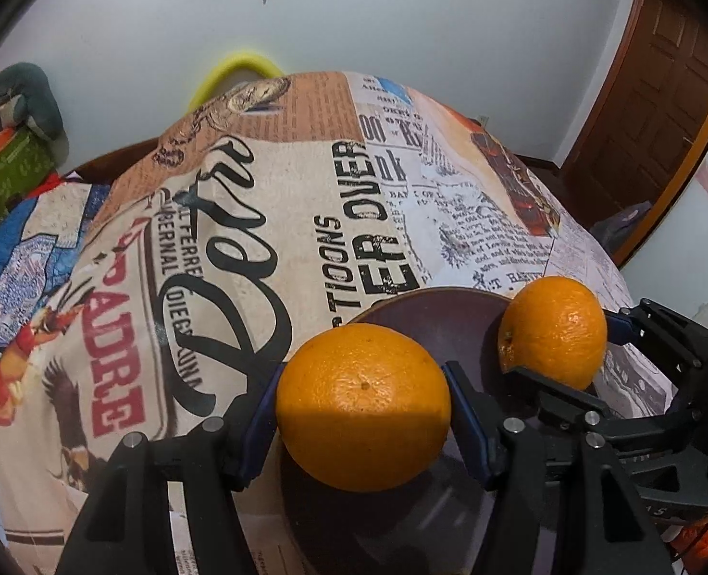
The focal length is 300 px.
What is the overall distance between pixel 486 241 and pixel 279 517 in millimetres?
257

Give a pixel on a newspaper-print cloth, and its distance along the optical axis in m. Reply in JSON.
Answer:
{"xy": [278, 212], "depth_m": 0.242}

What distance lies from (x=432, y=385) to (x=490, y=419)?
0.076 ft

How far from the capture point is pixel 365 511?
0.11m

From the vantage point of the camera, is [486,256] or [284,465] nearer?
[284,465]

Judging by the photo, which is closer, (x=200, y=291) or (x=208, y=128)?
(x=200, y=291)

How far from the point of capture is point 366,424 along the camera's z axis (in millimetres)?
80

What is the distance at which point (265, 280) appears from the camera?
195 millimetres

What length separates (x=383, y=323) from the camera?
0.16m

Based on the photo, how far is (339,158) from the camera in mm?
294

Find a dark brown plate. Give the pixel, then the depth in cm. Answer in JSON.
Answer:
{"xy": [437, 318], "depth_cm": 16.3}

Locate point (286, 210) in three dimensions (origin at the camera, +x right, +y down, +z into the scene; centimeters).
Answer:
(-5.8, -6.6, 24.4)

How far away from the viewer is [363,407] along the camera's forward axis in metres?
0.08

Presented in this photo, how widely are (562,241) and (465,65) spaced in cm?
134.7

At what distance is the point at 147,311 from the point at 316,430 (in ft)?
0.48

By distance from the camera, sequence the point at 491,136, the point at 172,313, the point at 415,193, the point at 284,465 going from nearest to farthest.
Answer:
the point at 284,465 → the point at 172,313 → the point at 415,193 → the point at 491,136

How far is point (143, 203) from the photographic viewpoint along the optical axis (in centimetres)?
26.9

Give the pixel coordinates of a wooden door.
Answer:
[653, 102]

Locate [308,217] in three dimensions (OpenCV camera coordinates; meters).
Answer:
(-0.038, -0.059, 0.241)

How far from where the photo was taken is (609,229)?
3.815 feet
